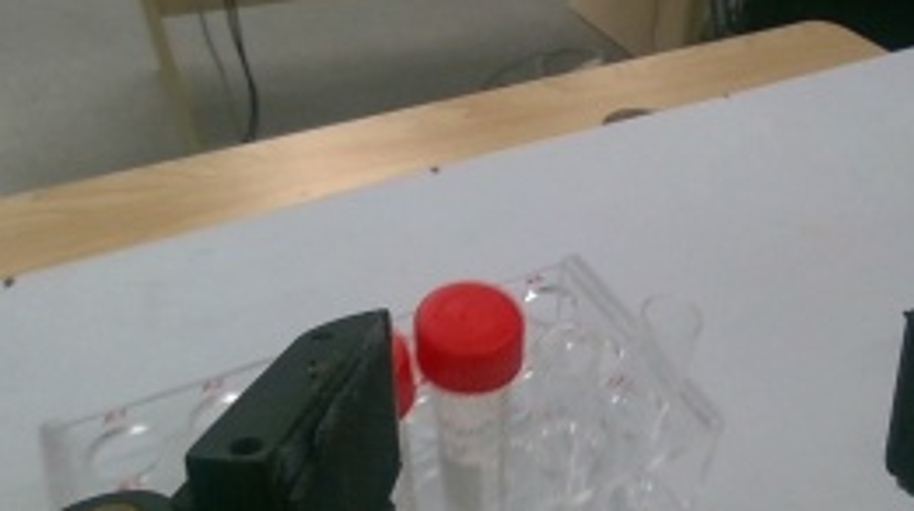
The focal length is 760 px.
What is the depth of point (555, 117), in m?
0.490
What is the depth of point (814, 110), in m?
0.477
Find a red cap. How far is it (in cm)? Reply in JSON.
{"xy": [467, 323], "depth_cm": 14.2}
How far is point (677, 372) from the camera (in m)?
0.212
